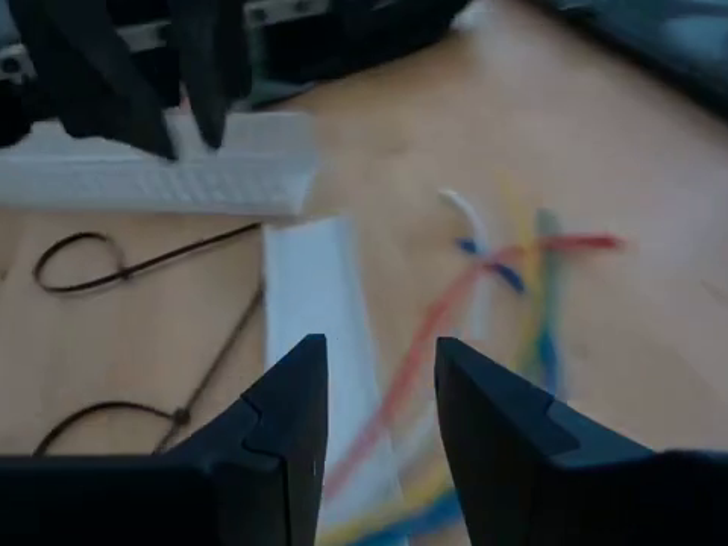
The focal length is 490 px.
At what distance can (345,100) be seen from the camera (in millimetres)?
419

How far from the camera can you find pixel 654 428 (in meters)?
0.208

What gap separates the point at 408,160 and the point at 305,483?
299 mm

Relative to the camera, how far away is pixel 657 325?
239mm

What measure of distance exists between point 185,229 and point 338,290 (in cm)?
13.1

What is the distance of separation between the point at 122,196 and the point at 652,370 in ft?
1.136

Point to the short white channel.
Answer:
(323,296)

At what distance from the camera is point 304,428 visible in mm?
74

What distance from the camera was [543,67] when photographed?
1.333 feet

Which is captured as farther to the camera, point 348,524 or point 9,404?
point 9,404

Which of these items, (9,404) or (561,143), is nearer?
(9,404)

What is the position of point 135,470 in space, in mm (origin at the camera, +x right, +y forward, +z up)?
(-17, 35, -14)

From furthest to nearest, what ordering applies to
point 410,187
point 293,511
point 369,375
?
point 410,187
point 369,375
point 293,511

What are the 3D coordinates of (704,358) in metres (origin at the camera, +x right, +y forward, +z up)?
(0.148, 0.226, -0.037)

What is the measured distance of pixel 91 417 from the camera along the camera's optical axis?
0.246 meters

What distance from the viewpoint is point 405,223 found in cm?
30.9

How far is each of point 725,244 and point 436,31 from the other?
0.963 feet

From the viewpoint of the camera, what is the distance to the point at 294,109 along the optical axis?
0.422 m
